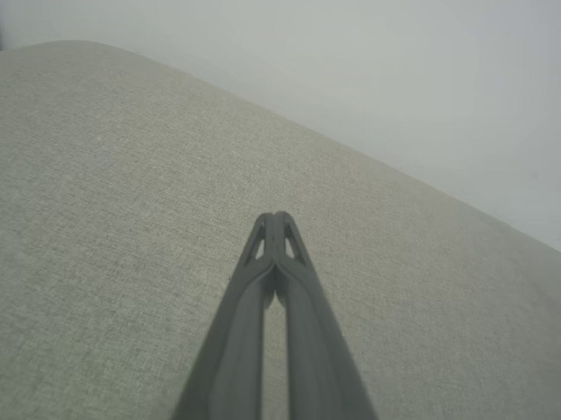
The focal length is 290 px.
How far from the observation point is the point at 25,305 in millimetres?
153

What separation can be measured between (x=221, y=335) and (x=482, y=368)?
10.84 inches

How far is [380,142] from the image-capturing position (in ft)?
2.093

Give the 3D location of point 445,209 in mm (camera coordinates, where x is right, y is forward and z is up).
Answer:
(251, 426, 2)

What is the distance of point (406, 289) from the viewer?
0.862ft

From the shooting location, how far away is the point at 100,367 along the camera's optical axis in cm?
15.0

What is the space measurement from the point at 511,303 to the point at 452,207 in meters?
0.169

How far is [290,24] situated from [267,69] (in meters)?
0.094

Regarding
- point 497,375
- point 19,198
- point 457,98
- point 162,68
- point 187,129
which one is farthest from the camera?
point 457,98

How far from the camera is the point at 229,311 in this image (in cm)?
6.7

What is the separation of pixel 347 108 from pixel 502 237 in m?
0.374

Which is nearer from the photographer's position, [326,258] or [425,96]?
[326,258]

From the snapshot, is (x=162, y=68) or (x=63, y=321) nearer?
(x=63, y=321)

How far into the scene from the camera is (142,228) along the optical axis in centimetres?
20.6

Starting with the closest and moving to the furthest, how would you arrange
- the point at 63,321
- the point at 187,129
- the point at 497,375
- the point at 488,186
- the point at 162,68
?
the point at 63,321 < the point at 497,375 < the point at 187,129 < the point at 162,68 < the point at 488,186

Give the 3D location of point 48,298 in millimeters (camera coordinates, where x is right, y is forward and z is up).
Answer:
(-130, 159, -50)

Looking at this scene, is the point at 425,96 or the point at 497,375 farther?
the point at 425,96

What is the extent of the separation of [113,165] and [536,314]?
46.8cm

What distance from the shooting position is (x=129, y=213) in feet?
0.689

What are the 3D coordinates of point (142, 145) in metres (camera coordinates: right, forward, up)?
(-0.128, 0.264, 0.060)

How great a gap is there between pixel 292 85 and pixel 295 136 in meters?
0.241

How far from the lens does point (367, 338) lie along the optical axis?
21.5 cm

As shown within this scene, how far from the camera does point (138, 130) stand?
279 millimetres
